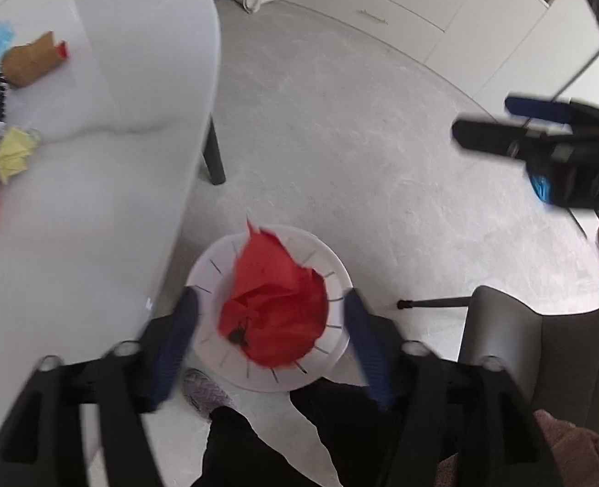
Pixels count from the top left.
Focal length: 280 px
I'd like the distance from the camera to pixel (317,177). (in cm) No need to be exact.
101 cm
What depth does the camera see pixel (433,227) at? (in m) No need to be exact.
1.06 m
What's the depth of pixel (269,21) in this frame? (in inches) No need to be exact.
48 in
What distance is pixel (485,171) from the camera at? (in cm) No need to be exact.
121 cm
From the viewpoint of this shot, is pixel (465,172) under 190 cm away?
yep
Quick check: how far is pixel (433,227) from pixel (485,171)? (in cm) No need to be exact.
55 cm
